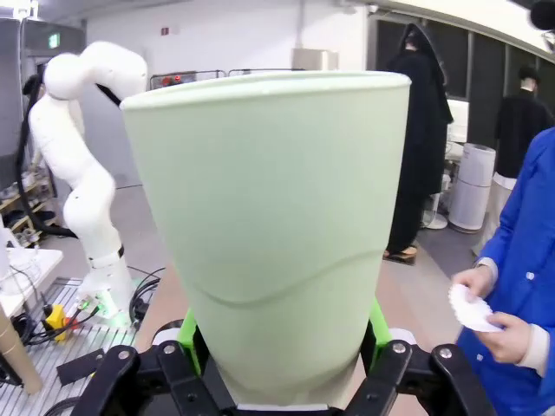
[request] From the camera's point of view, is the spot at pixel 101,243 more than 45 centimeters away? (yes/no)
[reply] yes
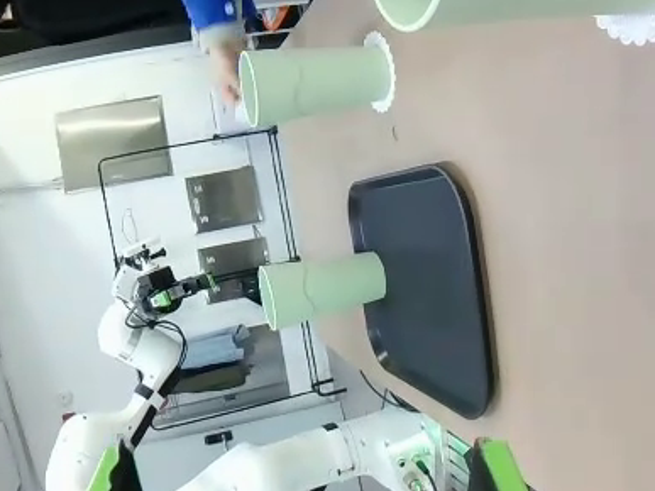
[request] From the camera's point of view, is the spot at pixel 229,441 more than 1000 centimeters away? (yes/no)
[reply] no
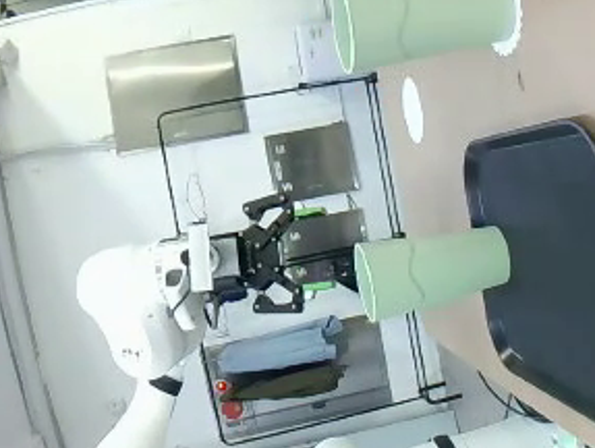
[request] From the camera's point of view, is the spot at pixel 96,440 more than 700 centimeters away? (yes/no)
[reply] no
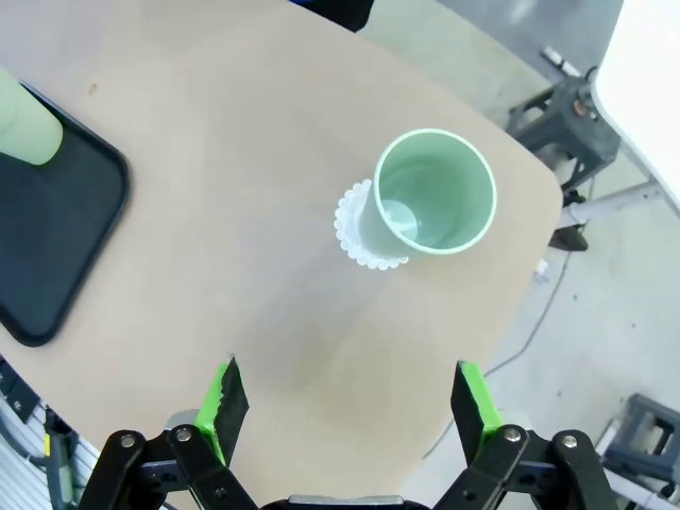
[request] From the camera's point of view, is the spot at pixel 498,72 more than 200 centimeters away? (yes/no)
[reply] no
